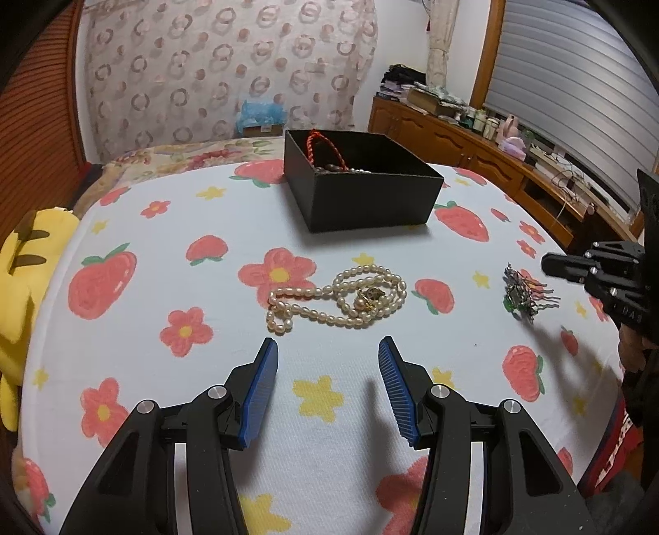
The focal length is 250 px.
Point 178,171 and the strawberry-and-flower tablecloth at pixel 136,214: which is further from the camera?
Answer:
Point 178,171
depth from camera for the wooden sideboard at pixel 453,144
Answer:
1.277 m
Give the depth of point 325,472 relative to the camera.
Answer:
0.097 m
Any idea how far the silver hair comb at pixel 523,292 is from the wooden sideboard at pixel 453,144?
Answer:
1.511 m
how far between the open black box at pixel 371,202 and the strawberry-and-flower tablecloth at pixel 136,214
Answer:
0.243 m
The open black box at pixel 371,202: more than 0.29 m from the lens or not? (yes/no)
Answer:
No
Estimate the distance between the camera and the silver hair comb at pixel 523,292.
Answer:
0.183 m
